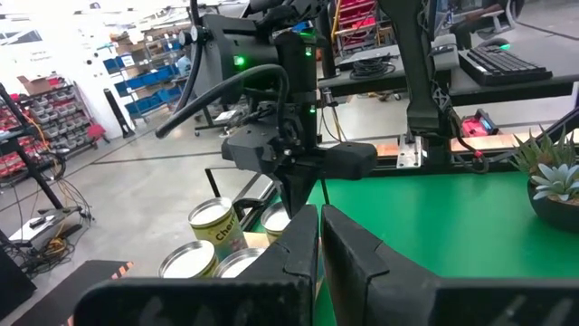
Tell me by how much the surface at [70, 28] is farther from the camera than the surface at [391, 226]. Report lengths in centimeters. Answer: 429.5
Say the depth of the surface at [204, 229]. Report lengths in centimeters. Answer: 40.6
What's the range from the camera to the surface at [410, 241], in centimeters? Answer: 47.1
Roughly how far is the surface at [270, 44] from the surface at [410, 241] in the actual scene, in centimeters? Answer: 37.2
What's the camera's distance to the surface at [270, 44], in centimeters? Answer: 27.6
